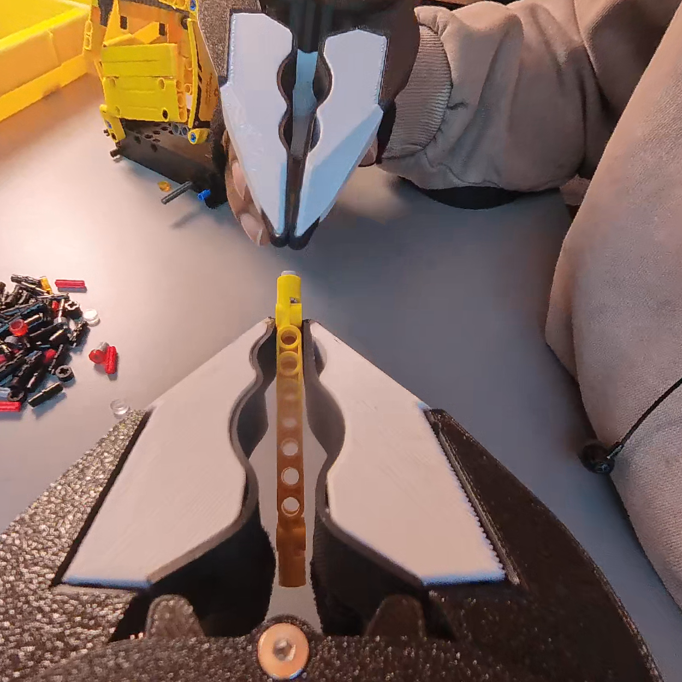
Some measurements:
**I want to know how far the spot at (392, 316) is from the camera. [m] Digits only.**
0.274

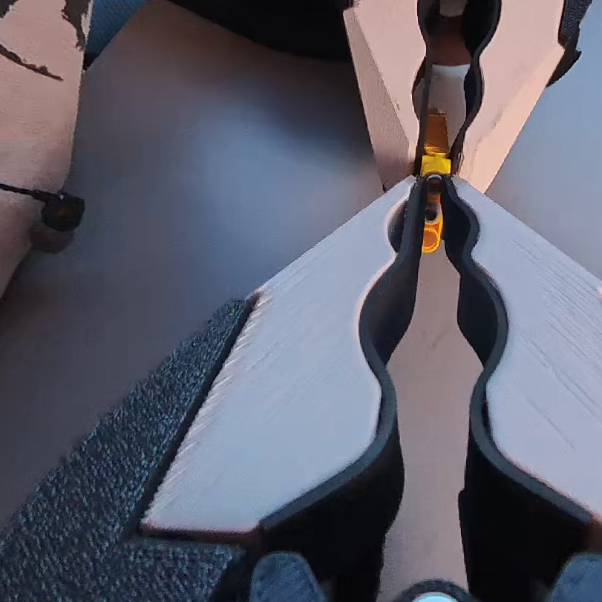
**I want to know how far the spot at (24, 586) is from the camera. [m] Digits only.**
0.069

